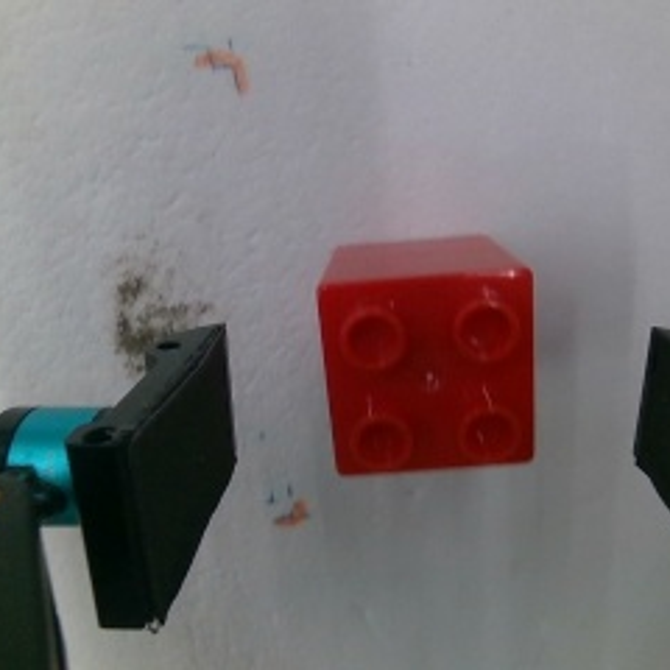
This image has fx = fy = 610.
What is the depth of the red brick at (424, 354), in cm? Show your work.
Actual size: about 3.0 cm
Edges: (325, 362), (531, 347)
Apparent size = sqrt((531 - 325)^2 + (362 - 347)^2) = 207 px
Distance = focal length * actual size / apparent size = 610 * 3.0 / 207 = 8.8 cm
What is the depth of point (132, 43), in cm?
11.5
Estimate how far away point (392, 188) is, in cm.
12.1
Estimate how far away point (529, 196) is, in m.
0.12
